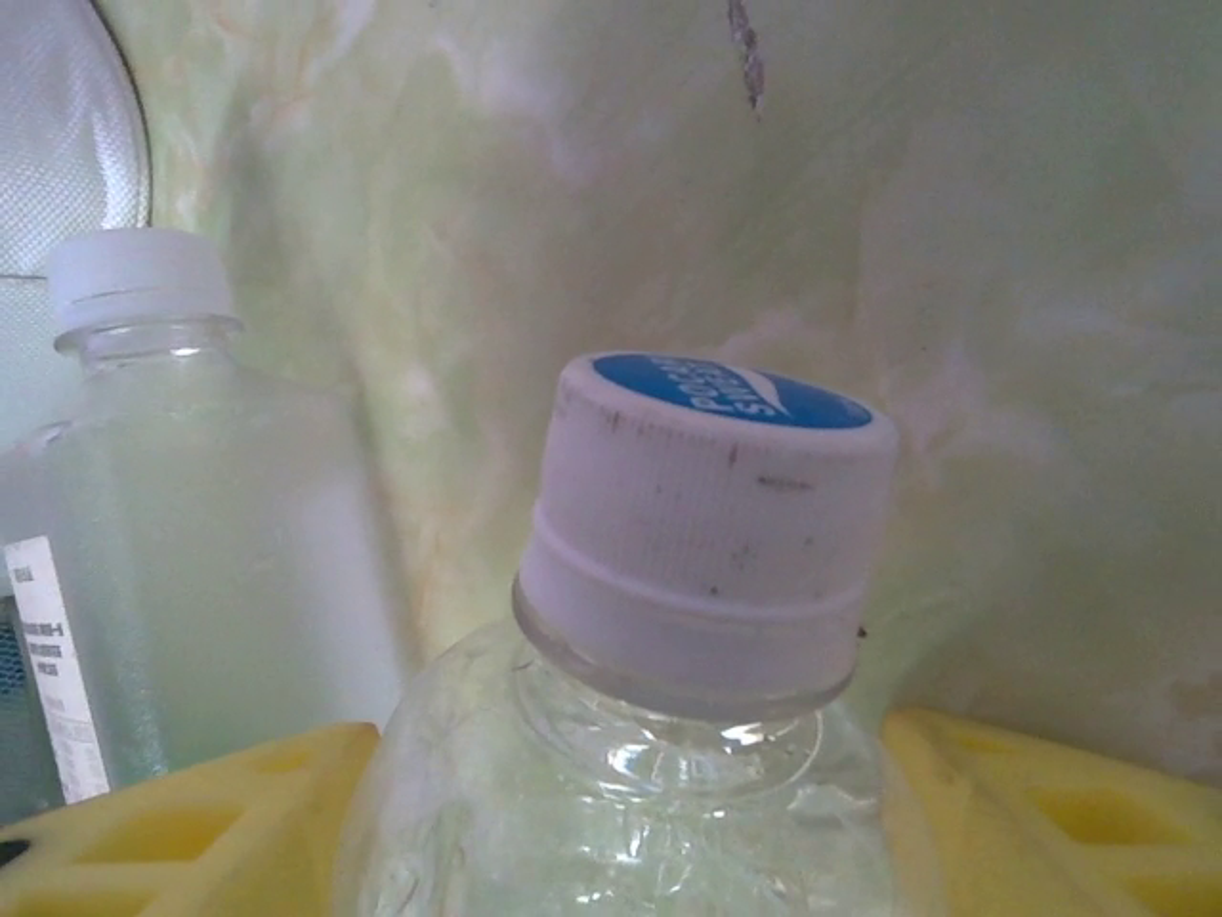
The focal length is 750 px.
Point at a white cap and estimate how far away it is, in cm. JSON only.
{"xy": [111, 277], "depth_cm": 13.3}
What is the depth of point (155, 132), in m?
0.198
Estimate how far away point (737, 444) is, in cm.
5.2
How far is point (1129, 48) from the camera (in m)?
0.066
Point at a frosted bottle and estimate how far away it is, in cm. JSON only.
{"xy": [205, 591], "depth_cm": 12.4}
